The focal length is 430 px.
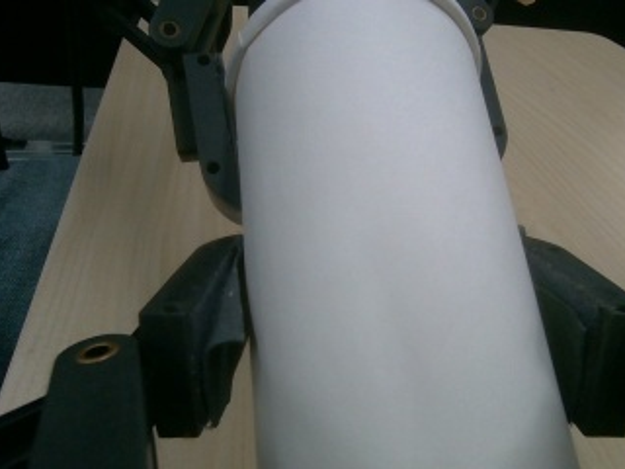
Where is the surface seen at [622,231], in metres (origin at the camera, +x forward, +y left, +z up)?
(0.249, -0.190, 0.002)

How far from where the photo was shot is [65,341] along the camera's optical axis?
0.167 meters

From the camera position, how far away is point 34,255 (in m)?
0.253

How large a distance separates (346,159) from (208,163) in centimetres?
3.7

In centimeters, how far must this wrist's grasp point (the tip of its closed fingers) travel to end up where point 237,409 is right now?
8.2

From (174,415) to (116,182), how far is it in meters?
0.201

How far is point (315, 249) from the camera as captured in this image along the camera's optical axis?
0.064 meters

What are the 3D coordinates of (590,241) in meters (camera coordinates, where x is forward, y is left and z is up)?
(0.239, -0.163, -0.004)

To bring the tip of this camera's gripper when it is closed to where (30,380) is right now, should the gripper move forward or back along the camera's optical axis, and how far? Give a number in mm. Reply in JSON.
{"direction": "forward", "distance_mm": 44}

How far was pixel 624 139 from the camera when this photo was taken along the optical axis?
33.7 centimetres

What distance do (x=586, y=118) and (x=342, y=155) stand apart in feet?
1.267

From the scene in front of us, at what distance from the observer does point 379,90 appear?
2.74 inches

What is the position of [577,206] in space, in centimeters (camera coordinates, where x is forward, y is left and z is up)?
(26.3, -17.1, 1.8)

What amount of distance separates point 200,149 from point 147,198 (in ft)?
0.504

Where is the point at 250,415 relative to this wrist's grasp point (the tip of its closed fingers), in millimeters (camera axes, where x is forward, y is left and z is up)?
(41, 37, -58)

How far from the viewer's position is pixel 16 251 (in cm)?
25.2

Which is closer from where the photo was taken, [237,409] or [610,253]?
[237,409]

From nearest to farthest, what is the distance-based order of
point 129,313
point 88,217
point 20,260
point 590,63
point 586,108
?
point 129,313 → point 88,217 → point 20,260 → point 586,108 → point 590,63

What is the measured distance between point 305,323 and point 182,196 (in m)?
0.189

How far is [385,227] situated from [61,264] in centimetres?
18.1

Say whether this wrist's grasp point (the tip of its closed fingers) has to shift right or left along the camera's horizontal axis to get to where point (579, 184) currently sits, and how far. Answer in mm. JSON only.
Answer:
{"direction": "right", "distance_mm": 168}

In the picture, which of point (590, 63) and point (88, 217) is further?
point (590, 63)

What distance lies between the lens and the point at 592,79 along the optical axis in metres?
0.429

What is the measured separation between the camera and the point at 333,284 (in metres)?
0.061

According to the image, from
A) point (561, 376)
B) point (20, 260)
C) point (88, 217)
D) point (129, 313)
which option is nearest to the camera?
point (561, 376)

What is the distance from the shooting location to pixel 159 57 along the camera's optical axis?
0.112 metres

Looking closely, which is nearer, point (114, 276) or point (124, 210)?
point (114, 276)
